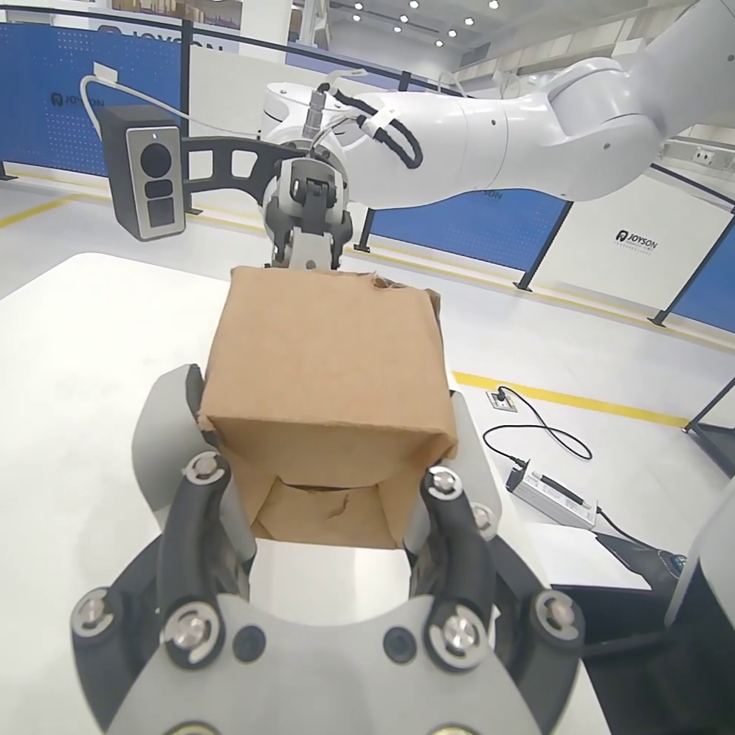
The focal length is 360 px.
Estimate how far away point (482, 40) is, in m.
4.37
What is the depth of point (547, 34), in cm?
404.0
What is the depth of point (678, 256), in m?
2.79
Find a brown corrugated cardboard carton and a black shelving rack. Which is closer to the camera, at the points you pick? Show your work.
Brown corrugated cardboard carton: pixel (328, 404), depth ≈ 9.2 cm
Black shelving rack: pixel (708, 439), depth ≈ 164.3 cm
Compare the depths: 9.2 < 164.3
Closer to the camera: brown corrugated cardboard carton
